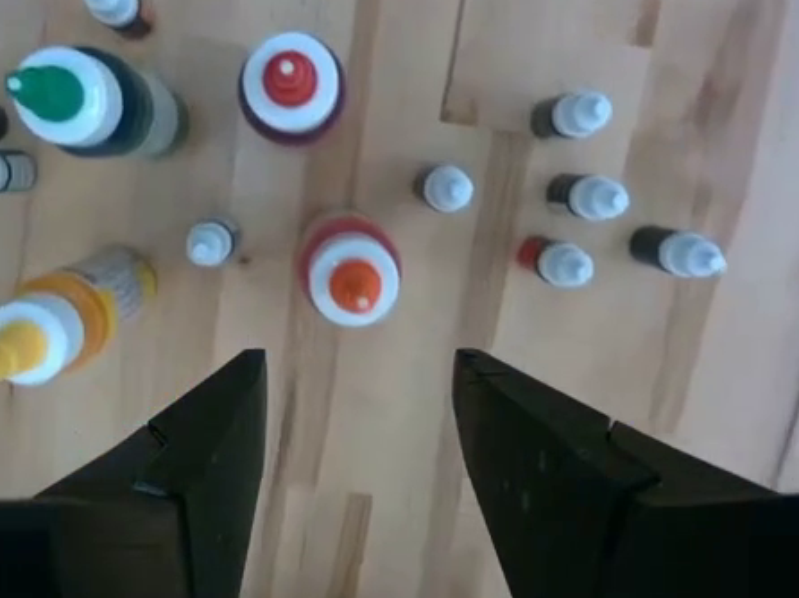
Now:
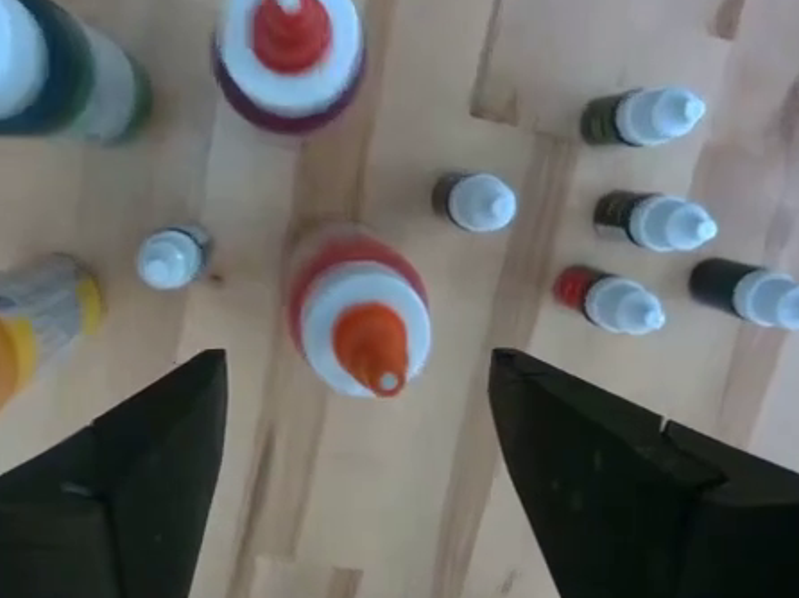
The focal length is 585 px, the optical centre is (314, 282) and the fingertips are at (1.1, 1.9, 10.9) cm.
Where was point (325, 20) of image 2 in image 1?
[313, 73]
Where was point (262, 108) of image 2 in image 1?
[273, 129]
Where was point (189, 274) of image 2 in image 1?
[223, 256]
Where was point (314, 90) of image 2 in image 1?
[309, 116]
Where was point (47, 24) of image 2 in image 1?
[122, 79]
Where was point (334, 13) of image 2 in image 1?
[319, 67]
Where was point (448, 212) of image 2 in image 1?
[424, 197]
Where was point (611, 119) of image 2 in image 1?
[549, 117]
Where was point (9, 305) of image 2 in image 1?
[95, 281]
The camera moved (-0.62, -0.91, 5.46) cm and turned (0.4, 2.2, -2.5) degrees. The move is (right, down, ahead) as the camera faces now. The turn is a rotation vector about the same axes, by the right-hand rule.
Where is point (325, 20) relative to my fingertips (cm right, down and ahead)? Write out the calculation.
Same point in image 1: (313, 73)
Lens distortion: small
With the camera's turn undone = (313, 73) rotated by (-0.4, -2.2, 2.5) degrees = (300, 77)
Shift in y = 77 - 20 = 57 px
Pixels from centre = 77 - 282 = -205 px
Depth = (focal length × move down - pixels from centre × move ahead) / shift = (585 × (-0.91) - (-205) × 5.46) / 57 = (-532.35 - (-1119.3)) / 57 = 586.95 / 57 = 10.3 cm
Right of the camera = (x - centre x) × depth / focal length = (325 - 314) × 10.3 / 585 = 0.2 cm
Down from the camera = (y - centre y) × depth / focal length = (20 - 282) × 10.3 / 585 = -4.6 cm
Offset = (right, down, depth) - fingertips = (0.2, -4.6, 10.3) - (1.1, 1.9, 10.9) = (-0.9, -6.5, -0.6) cm
Between the fingers? no
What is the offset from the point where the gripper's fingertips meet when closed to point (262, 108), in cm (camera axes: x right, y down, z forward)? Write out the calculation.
Same point in image 1: (273, 129)
Lens distortion: small
With the camera's turn undone = (273, 129) rotated by (-0.4, -2.2, 2.5) degrees = (257, 131)
Shift in y = 131 - 108 = 23 px
Pixels from centre = 131 - 282 = -151 px
Depth = (focal length × move down - pixels from centre × move ahead) / shift = (585 × (-0.91) - (-151) × 5.46) / 23 = (-532.35 - (-824.46)) / 23 = 292.11 / 23 = 12.7 cm
Right of the camera = (x - centre x) × depth / focal length = (262 - 314) × 12.7 / 585 = -1.1 cm
Down from the camera = (y - centre y) × depth / focal length = (108 - 282) × 12.7 / 585 = -3.8 cm
Offset = (right, down, depth) - fingertips = (-1.1, -3.8, 12.7) - (1.1, 1.9, 10.9) = (-2.2, -5.7, 1.8) cm
Between the fingers? no
